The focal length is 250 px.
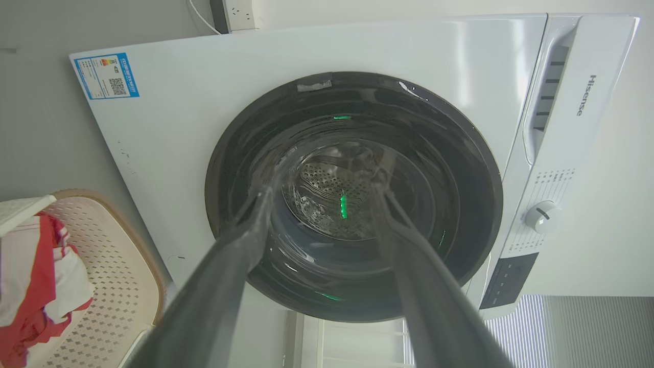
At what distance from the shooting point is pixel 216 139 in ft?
1.478

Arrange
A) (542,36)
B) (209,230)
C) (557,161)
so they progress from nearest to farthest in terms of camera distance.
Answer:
1. (542,36)
2. (557,161)
3. (209,230)

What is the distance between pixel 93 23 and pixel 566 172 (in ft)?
3.047

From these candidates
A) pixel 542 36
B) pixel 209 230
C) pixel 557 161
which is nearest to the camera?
pixel 542 36

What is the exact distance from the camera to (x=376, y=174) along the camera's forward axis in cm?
45.3

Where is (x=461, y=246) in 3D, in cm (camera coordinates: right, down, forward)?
(22.4, 11.8, 41.6)

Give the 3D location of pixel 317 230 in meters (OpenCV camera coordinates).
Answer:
(-0.021, 0.118, 0.538)

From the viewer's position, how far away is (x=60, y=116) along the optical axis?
0.417 m

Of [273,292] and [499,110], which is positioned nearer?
[499,110]

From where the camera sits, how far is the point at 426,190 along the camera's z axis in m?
0.410

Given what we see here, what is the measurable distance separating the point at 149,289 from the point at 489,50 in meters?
0.670

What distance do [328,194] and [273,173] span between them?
0.118 meters

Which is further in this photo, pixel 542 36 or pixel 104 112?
pixel 104 112

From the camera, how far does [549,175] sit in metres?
0.416

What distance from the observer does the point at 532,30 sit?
1.039ft

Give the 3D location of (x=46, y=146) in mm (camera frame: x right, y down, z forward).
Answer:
(-466, -47, 392)

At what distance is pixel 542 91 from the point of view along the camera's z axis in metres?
0.353

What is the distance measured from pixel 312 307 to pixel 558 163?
51.7 cm

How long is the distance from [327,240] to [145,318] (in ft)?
1.209

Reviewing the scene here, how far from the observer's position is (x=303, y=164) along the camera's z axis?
461mm

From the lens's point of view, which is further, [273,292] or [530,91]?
[273,292]

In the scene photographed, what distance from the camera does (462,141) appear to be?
1.115 feet

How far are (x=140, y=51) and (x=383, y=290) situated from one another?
2.037ft
